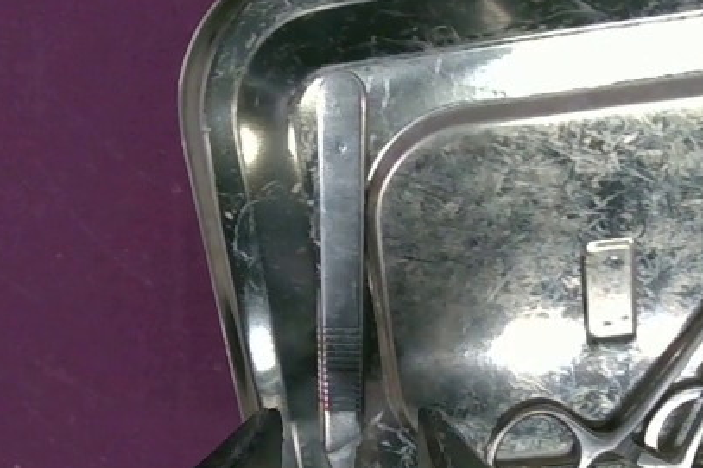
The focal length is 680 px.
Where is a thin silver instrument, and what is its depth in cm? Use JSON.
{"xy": [339, 132], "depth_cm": 15.8}
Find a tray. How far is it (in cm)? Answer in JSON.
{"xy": [601, 85], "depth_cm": 15.1}
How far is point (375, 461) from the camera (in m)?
0.18
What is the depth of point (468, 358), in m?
0.17
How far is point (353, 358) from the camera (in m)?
0.17
